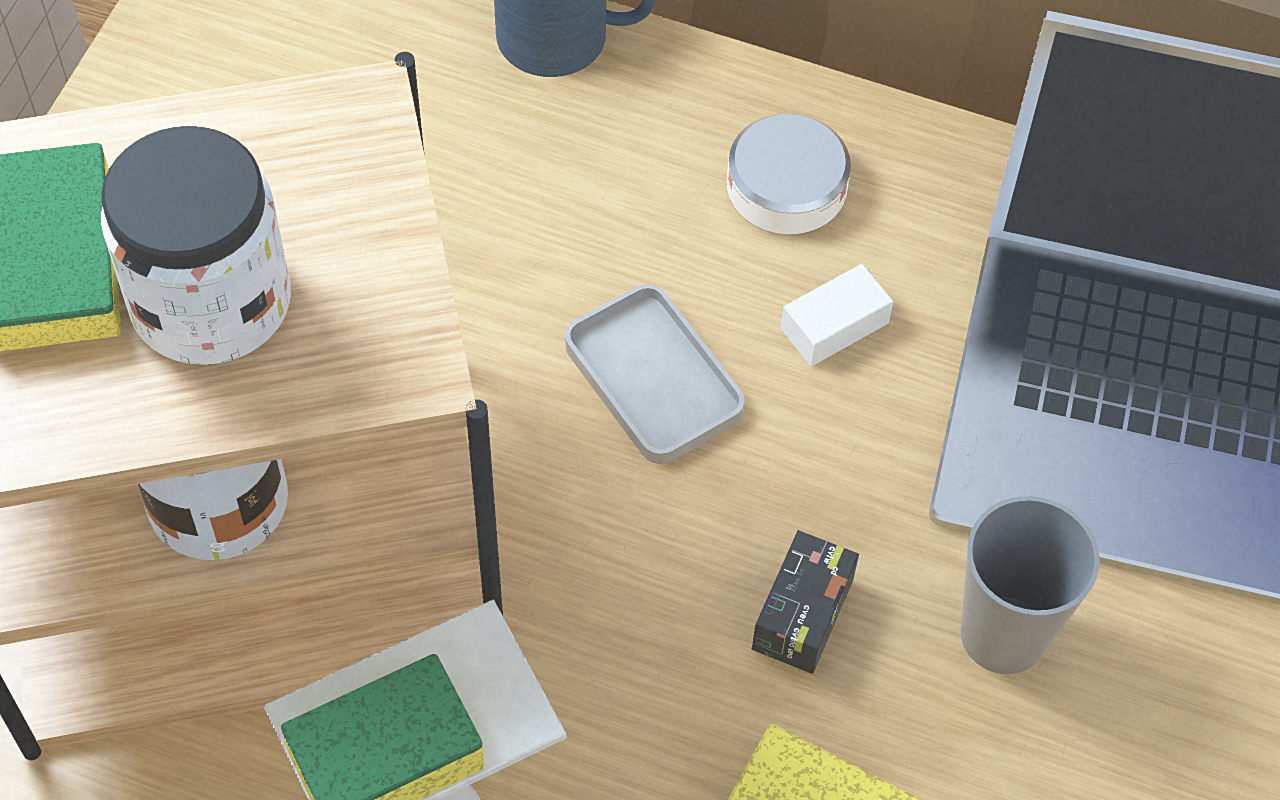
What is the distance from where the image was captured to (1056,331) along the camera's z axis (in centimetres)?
157.7

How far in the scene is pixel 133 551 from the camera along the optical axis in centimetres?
130.6

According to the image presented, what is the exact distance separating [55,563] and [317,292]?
234mm

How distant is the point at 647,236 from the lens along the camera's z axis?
1.623 m

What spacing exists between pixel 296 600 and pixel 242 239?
0.400 m

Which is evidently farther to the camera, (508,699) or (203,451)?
(508,699)

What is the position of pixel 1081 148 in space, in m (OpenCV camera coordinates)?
(0.289, -0.165, 1.527)

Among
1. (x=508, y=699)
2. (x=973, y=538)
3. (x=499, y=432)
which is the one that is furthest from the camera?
(x=499, y=432)

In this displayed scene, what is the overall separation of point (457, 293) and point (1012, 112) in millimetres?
465

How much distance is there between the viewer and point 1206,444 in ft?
5.032

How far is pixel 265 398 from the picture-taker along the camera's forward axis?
1181mm

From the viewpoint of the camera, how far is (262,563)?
1.304m

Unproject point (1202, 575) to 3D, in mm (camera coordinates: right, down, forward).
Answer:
(359, 112, 1487)

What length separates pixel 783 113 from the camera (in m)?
1.679

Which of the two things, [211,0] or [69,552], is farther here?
[211,0]

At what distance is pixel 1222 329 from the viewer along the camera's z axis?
1580 mm

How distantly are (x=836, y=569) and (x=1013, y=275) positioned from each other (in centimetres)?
27.5
